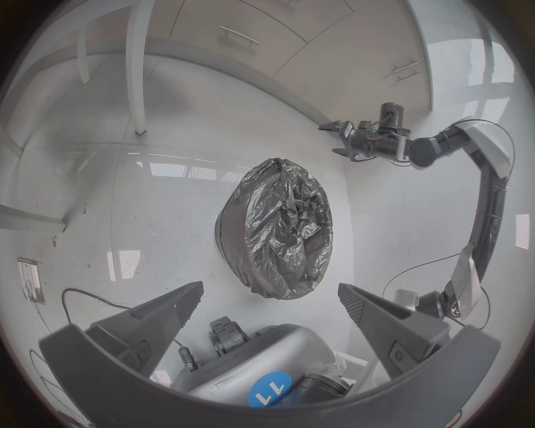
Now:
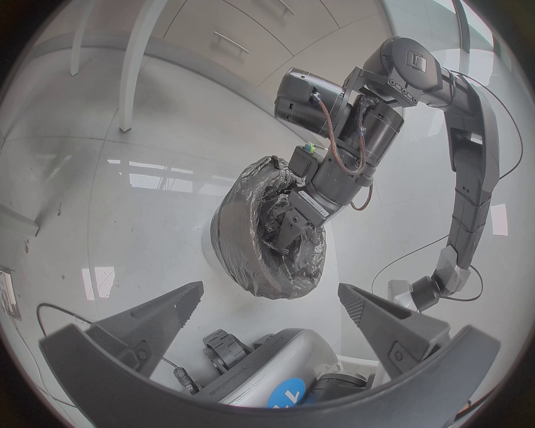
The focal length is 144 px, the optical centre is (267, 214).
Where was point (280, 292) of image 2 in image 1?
[272, 293]
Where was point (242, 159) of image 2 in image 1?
[257, 153]
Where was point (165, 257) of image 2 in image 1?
[180, 249]
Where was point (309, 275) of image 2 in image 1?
[309, 278]
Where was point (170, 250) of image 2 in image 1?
[185, 243]
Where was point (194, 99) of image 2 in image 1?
[207, 95]
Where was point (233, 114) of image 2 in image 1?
[249, 107]
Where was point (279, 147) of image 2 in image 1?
[298, 138]
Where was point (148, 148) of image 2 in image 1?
[163, 148]
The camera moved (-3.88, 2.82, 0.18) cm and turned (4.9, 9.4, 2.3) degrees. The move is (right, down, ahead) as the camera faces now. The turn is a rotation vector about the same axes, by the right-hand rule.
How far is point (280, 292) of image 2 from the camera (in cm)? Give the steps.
Match in image 1: (272, 293)
Lens distortion: too large to triangulate
Estimated depth ≈ 18.9 cm
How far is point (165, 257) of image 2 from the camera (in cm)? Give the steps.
Match in image 1: (180, 249)
Lens distortion: too large to triangulate
Estimated depth ≈ 29.0 cm
